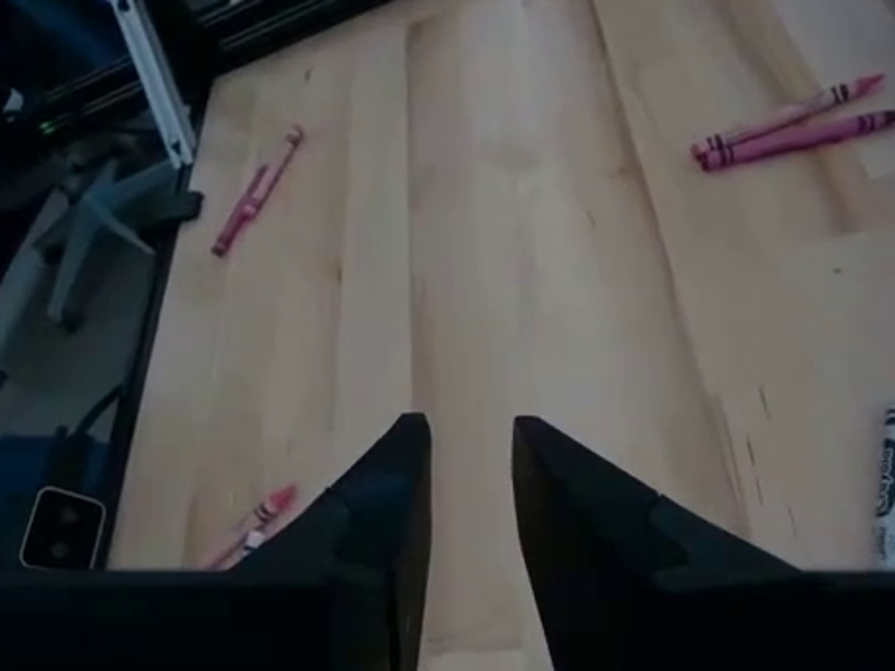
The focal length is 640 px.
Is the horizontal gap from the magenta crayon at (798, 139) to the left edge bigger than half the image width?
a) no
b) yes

b) yes

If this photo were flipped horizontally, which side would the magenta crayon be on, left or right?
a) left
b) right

a) left

